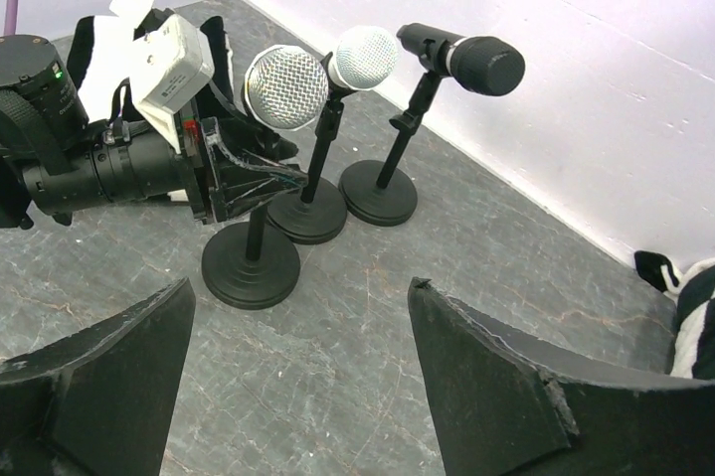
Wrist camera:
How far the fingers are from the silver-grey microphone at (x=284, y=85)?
13.9 centimetres
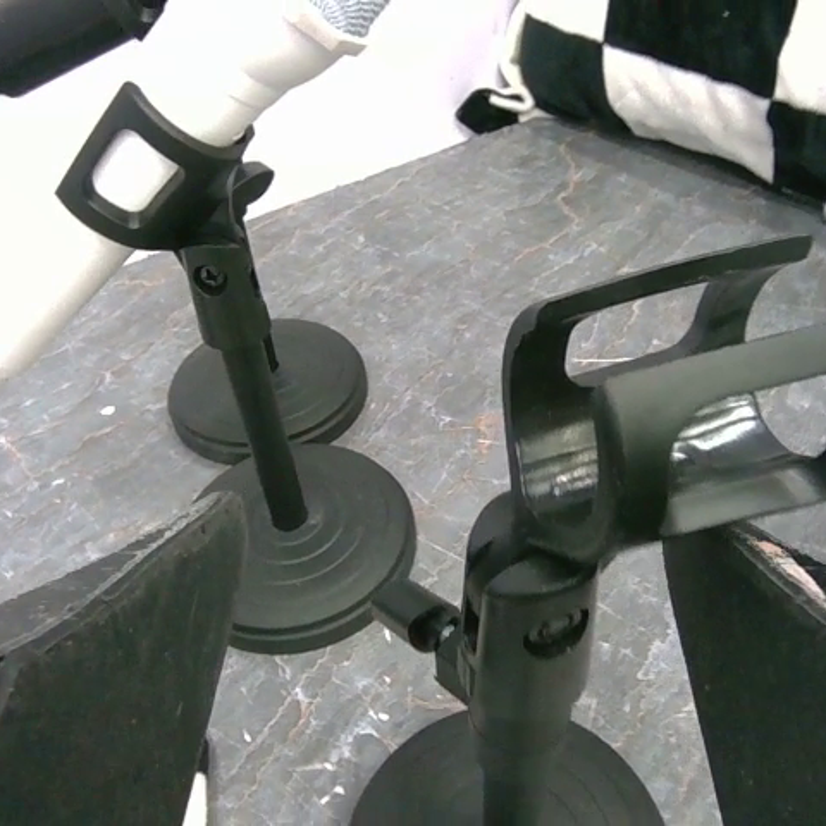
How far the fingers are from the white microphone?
12.4 centimetres
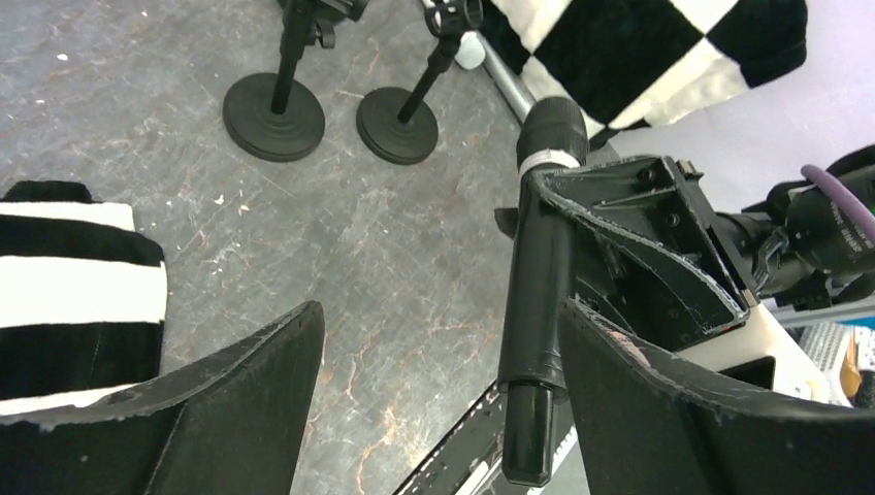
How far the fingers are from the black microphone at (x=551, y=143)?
15.5 centimetres
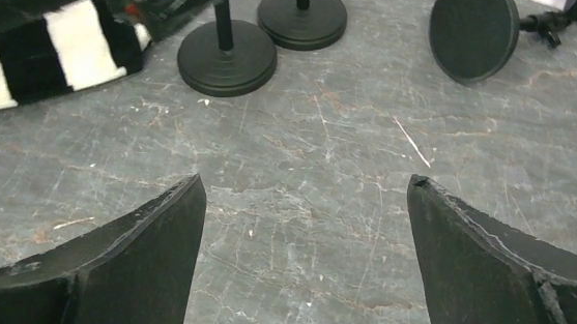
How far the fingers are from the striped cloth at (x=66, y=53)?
42.2 centimetres
